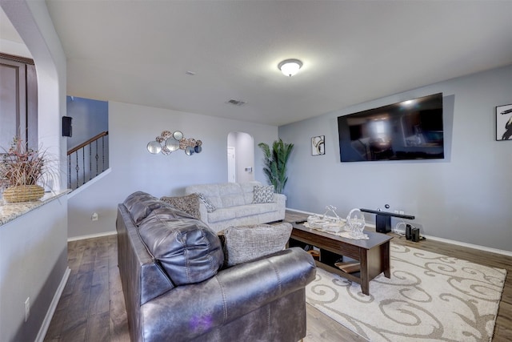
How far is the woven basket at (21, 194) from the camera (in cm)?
149.1
